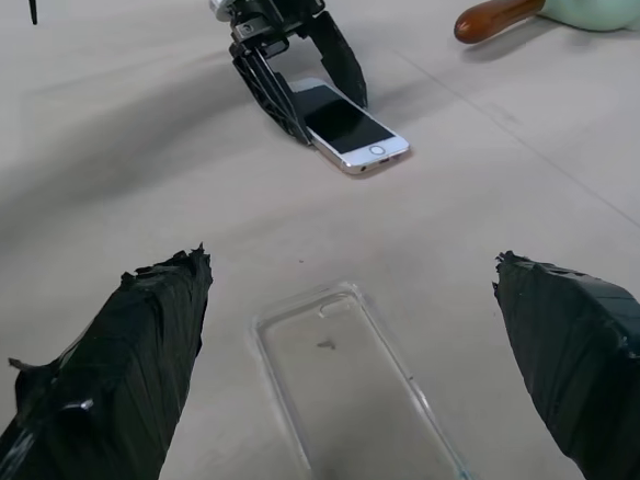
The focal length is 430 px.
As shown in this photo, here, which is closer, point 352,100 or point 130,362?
point 130,362

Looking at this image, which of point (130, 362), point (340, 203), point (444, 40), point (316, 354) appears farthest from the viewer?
point (444, 40)

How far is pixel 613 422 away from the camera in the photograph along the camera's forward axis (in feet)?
0.207

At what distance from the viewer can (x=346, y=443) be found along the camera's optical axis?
174 mm

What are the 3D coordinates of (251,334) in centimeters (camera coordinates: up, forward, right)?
(-4.5, 20.6, -3.3)

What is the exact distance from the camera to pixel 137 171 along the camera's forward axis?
0.915ft

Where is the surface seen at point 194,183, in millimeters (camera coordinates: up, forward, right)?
(36, 272, -79)

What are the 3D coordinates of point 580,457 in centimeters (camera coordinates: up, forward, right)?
(-3.5, 7.0, 4.2)

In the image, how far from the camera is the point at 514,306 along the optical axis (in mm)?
93

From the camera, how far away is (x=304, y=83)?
34.1 centimetres

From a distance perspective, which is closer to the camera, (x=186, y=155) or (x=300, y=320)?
(x=300, y=320)

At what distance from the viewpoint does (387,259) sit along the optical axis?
0.235 meters

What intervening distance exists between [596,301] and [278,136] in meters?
0.257

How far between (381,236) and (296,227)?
0.049 meters

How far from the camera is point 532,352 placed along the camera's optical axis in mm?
86

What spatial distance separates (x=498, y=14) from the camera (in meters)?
0.377

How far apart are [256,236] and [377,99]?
6.28 inches

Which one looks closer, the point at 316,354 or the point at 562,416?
the point at 562,416

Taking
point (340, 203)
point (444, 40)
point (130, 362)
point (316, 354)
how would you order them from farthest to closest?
point (444, 40) > point (340, 203) > point (316, 354) > point (130, 362)

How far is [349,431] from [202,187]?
0.168m

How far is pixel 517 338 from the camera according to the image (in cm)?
9.2

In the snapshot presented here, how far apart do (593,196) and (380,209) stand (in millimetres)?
133

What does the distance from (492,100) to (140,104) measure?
0.893 feet
